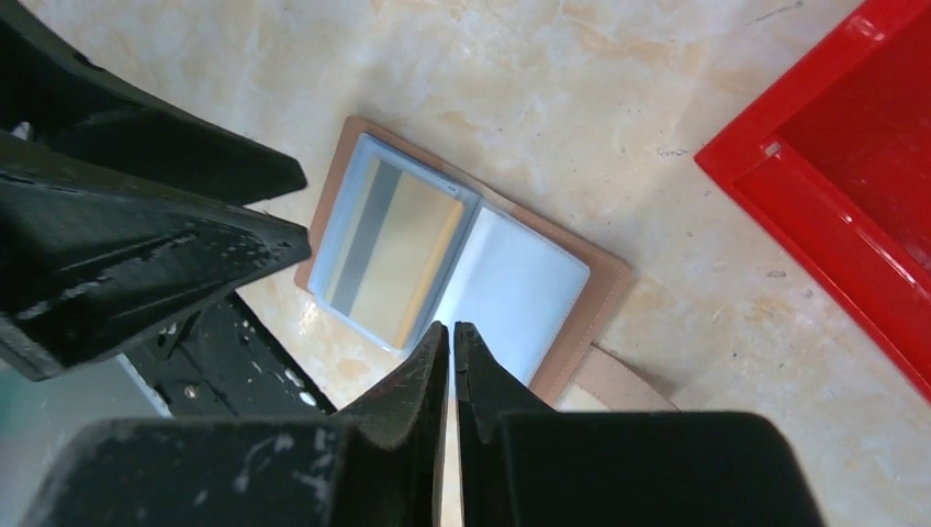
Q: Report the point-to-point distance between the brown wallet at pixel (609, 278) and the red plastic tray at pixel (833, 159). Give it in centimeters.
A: 9.0 centimetres
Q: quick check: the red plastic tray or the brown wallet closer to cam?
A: the red plastic tray
